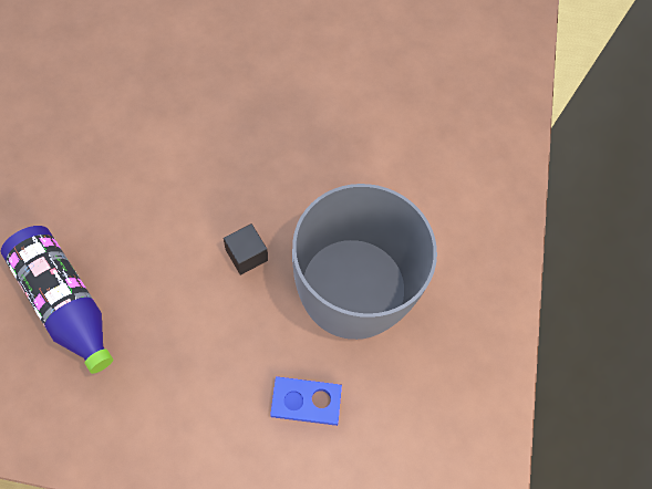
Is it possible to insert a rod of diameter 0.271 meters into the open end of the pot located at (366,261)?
no
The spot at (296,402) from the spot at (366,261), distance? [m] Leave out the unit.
0.205
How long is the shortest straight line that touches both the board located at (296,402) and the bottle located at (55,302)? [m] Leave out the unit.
0.194
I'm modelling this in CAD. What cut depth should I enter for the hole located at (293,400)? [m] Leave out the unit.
0.007
